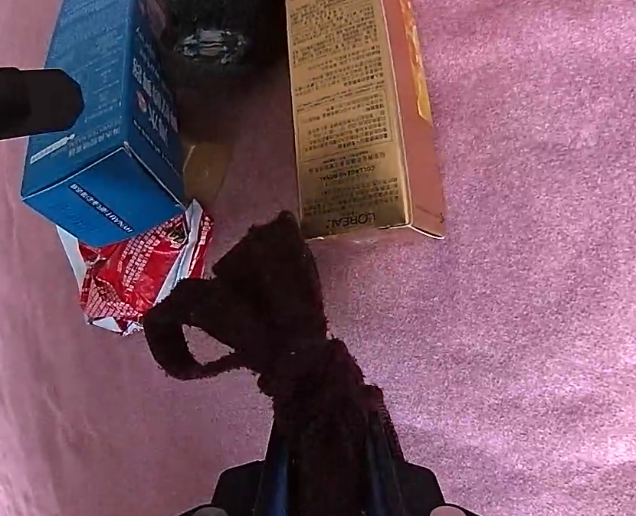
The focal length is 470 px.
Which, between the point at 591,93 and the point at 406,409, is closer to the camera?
the point at 591,93

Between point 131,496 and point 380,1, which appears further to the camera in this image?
point 131,496

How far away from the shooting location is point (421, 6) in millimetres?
164

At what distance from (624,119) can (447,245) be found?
77 millimetres

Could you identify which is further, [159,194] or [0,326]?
[0,326]

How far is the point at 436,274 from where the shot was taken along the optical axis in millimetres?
158

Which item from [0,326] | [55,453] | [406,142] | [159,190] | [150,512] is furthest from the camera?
[0,326]

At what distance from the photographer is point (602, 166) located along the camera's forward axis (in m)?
0.130

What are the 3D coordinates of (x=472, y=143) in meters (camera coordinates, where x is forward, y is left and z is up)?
(0.154, -0.053, 0.040)

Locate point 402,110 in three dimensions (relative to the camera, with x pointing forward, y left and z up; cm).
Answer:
(13.2, -2.4, 4.4)

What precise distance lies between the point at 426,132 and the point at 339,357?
7.9cm

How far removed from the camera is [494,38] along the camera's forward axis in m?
0.149

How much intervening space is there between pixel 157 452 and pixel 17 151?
27.1cm

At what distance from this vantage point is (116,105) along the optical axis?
0.140 meters

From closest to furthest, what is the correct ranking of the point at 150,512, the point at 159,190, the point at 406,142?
the point at 406,142
the point at 159,190
the point at 150,512

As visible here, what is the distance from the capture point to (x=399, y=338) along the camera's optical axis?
0.163 m

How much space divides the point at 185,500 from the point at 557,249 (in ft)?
0.690

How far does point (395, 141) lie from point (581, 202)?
0.209 ft

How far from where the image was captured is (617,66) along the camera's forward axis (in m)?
0.128

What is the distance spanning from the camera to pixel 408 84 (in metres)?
0.141

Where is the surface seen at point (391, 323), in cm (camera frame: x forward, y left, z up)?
(16.5, -2.6, -2.3)

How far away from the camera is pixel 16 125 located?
0.098 metres

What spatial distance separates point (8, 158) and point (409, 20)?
0.345m
